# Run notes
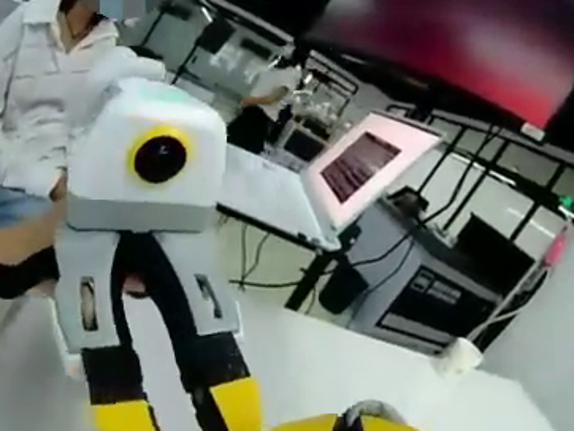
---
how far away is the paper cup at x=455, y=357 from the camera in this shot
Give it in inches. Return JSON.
{"estimate_in": 22.5}
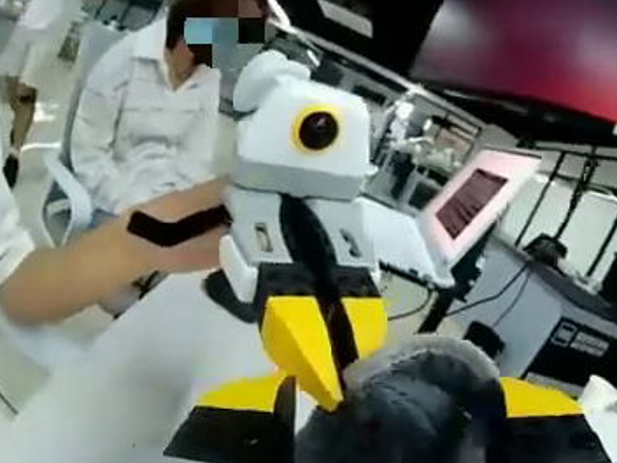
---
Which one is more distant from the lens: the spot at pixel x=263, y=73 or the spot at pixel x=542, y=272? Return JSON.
{"estimate": "spot at pixel x=542, y=272"}
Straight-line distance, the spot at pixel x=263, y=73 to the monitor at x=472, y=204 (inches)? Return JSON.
{"estimate_in": 19.6}
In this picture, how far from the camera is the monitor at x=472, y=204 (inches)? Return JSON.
{"estimate_in": 23.3}
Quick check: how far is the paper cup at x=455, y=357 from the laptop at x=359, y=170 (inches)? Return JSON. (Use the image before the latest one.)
{"estimate_in": 16.6}
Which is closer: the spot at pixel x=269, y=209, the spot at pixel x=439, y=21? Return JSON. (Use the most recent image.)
{"estimate": "spot at pixel x=269, y=209"}
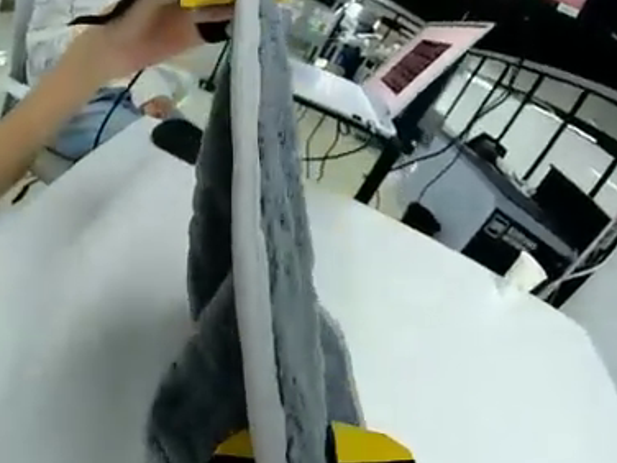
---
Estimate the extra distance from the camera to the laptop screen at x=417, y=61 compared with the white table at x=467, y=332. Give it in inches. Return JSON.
{"estimate_in": 5.6}
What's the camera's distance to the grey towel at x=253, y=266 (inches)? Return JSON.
{"estimate_in": 2.7}
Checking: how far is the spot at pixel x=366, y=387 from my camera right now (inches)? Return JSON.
{"estimate_in": 10.8}
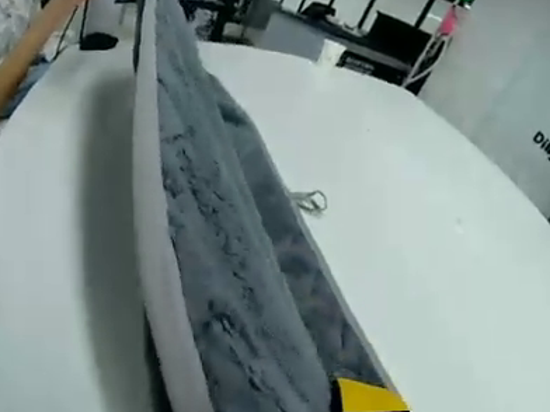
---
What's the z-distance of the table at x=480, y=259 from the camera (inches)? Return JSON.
{"estimate_in": 12.7}
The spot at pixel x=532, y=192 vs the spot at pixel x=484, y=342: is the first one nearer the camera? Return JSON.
{"estimate": false}
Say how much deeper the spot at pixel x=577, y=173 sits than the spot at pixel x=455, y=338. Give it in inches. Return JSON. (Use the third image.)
{"estimate_in": 104.4}
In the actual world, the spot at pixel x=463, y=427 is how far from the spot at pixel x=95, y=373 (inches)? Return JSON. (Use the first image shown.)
{"estimate_in": 23.9}
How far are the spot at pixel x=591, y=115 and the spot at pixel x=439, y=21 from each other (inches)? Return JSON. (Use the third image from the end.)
{"estimate_in": 20.6}
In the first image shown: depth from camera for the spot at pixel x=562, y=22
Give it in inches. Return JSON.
{"estimate_in": 11.7}
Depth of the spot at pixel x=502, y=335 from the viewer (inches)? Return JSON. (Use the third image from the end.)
{"estimate_in": 82.6}
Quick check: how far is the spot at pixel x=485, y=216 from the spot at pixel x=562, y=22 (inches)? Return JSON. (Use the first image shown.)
{"estimate_in": 158.9}
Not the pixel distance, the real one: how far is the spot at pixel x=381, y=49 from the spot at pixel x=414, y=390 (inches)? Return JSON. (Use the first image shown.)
{"estimate_in": 24.1}
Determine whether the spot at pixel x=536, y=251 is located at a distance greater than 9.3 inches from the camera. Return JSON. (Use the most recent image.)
{"estimate": true}
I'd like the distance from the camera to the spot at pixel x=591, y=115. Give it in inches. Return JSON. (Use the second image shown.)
{"estimate_in": 13.8}
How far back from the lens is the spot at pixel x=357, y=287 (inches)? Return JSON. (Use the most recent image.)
{"estimate_in": 9.1}
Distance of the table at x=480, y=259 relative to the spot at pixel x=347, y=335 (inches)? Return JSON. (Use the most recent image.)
{"estimate_in": 10.2}
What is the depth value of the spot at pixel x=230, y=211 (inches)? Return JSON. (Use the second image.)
{"estimate_in": 7.8}
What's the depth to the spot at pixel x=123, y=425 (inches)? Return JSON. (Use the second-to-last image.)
{"estimate_in": 6.4}
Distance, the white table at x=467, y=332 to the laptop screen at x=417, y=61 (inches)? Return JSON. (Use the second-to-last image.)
{"estimate_in": 18.6}
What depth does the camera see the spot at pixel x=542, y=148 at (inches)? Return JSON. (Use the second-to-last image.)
{"estimate_in": 144.4}
